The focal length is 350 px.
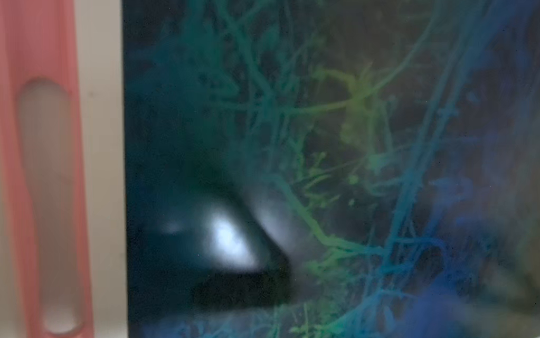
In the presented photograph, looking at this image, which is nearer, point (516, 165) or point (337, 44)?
point (337, 44)

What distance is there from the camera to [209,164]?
88mm

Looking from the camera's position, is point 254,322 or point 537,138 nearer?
point 254,322

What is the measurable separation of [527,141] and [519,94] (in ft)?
0.067

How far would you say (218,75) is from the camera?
83 millimetres

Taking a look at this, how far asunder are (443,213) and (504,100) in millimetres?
40

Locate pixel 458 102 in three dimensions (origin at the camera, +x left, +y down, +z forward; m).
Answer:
(-0.057, -0.019, 0.124)

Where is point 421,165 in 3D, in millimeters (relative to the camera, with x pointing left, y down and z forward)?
(-47, -1, 125)

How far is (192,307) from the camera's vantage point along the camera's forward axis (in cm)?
9.8

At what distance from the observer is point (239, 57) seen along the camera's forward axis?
8.4cm

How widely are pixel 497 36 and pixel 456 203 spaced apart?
52 mm

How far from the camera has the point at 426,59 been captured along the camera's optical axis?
0.368 feet

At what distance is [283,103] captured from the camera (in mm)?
93

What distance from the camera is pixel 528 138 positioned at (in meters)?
0.148

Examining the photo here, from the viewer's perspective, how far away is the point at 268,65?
0.290 ft

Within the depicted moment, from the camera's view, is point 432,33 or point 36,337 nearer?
point 36,337

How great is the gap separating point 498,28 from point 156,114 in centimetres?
10.6

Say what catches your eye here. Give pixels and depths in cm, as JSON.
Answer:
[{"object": "pink-edged writing tablet", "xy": [362, 128], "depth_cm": 10.8}]
